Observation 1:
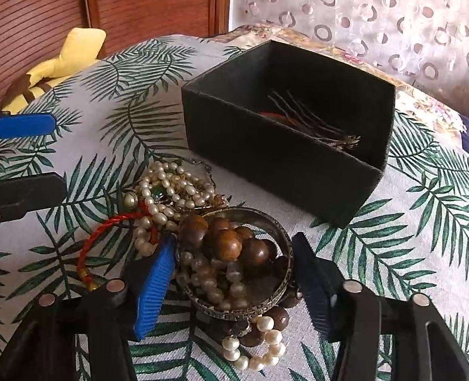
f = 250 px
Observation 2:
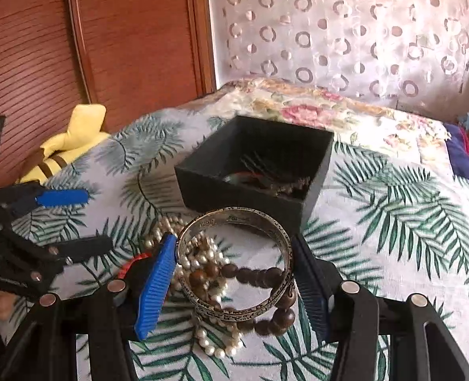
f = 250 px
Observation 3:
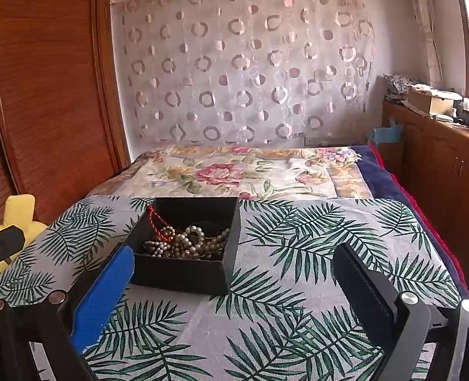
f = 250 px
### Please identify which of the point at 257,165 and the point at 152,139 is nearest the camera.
the point at 257,165

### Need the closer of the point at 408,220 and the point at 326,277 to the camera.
the point at 326,277

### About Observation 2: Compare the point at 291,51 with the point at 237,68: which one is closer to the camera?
the point at 291,51

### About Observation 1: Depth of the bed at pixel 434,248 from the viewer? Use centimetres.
13.5 cm

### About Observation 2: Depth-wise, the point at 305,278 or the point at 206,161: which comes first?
the point at 305,278

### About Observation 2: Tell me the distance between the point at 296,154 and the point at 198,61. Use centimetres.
126.4 cm

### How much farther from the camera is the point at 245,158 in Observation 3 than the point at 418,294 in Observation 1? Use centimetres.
134.5 cm

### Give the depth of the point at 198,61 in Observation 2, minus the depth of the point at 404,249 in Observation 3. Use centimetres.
101.6 cm

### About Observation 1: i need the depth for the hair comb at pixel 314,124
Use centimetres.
19.8 cm

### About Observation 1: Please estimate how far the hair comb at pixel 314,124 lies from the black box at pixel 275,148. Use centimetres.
8.7 cm

